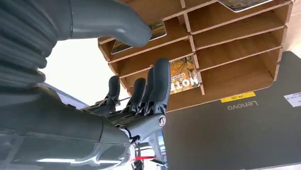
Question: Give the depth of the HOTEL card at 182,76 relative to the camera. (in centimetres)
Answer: I'd estimate 21.4 cm.

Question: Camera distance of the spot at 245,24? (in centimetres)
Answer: About 17.8 cm from the camera.

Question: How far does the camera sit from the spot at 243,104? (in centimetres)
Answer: That's 32.6 cm.

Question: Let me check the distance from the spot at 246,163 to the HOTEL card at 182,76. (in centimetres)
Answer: 19.1 cm

